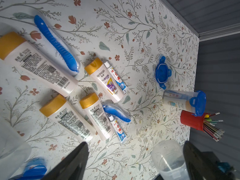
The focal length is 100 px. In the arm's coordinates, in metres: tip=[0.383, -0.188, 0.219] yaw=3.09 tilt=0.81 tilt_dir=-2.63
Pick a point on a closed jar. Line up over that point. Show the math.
Closed jar: at (184, 104)
Going straight down, the gripper lands at: (78, 105)
Error right in the image ~ 0.336 m
Error up in the image ~ -0.028 m
Image right, in the arm's axes = (cos(yaw), sin(yaw)) = (cos(3.09), sin(3.09)) = (-0.999, 0.052)
Image up, in the arm's axes = (-sin(yaw), cos(yaw)) = (-0.052, -0.999)
Move = error right * image right + error up * image up = 0.336 * (-0.999, 0.052) + (-0.028) * (-0.052, -0.999) = (-0.334, 0.045) m
Target = tip + move = (0.383, -0.188) + (-0.334, 0.045) = (0.049, -0.143) m
Distance to move = sqrt((-0.334)**2 + 0.045**2) = 0.337 m
Already lined up (within 0.02 m)? 0.337 >= 0.02, so no
